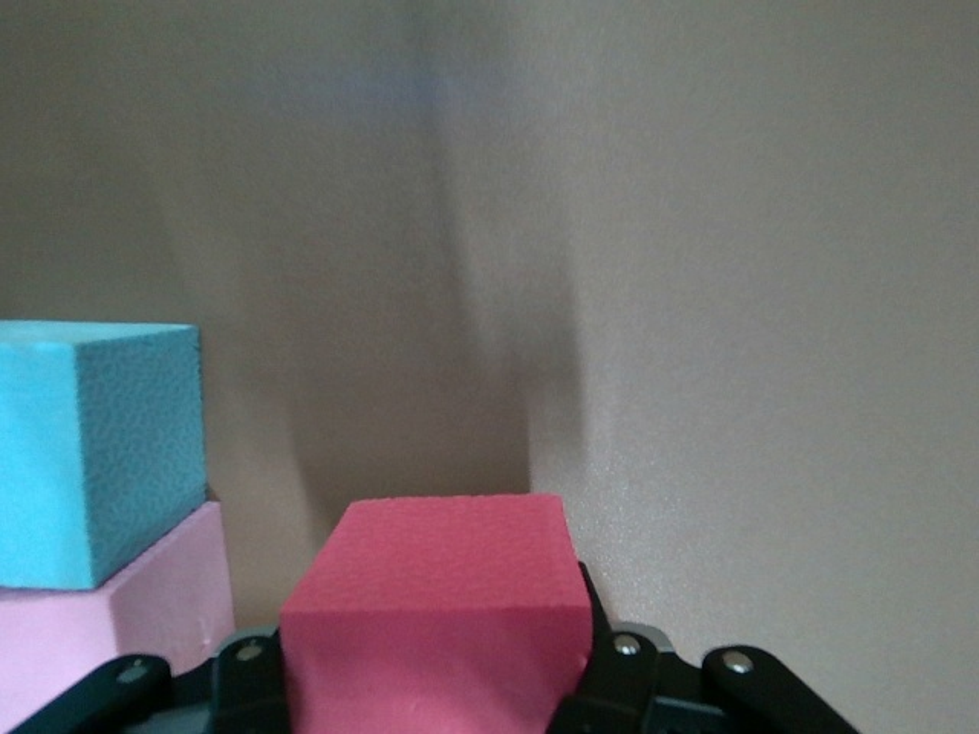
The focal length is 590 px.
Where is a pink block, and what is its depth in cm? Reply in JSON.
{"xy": [436, 618], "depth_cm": 10.9}
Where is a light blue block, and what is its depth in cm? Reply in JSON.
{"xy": [100, 398], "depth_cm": 14.0}
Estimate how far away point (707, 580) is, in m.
0.201
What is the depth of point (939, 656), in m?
0.206
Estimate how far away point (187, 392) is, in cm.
18.2
